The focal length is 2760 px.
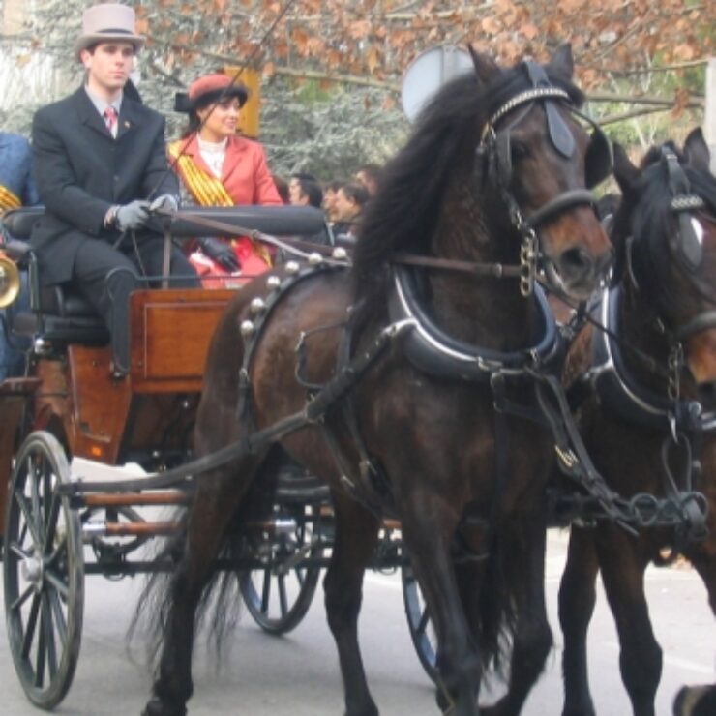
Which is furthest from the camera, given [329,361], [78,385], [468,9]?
[468,9]

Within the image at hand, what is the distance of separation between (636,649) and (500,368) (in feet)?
4.01

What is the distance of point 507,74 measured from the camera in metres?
8.21

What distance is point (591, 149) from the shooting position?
804cm

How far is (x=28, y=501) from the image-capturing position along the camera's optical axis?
1150 centimetres

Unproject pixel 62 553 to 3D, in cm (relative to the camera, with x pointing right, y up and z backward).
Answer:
(-116, -77, -1087)

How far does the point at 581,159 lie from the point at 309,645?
5.47 meters

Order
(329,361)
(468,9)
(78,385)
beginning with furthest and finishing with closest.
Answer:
(468,9), (78,385), (329,361)

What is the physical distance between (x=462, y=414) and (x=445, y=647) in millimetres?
708

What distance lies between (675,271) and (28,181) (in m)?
5.94

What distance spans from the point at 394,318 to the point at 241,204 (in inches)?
163

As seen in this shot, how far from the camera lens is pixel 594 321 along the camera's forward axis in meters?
8.80

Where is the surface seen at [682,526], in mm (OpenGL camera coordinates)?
(969, -504, -8247)

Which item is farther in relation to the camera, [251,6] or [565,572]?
[251,6]

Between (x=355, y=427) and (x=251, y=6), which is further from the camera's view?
(x=251, y=6)

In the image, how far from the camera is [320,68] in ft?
75.9

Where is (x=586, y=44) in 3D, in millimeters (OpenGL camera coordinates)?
(1594, 2181, -19252)

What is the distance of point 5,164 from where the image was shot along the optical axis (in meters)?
13.4

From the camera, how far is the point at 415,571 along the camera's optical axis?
27.5 feet

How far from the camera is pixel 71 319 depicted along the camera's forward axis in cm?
1146

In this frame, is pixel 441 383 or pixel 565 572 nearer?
pixel 441 383

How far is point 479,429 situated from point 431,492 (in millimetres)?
237

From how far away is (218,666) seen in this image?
1126 centimetres
